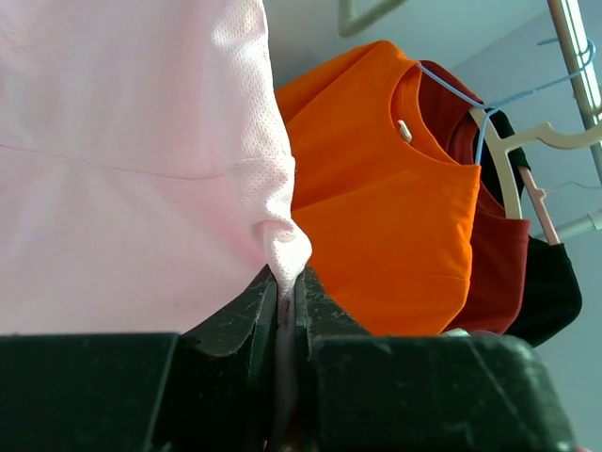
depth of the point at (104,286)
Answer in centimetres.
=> I'd estimate 19.5 centimetres.
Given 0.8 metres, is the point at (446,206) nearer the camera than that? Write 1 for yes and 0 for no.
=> 1
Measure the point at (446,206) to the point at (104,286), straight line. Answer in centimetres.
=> They're about 31.1 centimetres apart.
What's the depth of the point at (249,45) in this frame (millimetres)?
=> It's about 150 millimetres away.
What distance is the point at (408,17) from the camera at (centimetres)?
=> About 61.9 centimetres from the camera.
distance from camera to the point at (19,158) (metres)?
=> Approximately 0.208 metres.
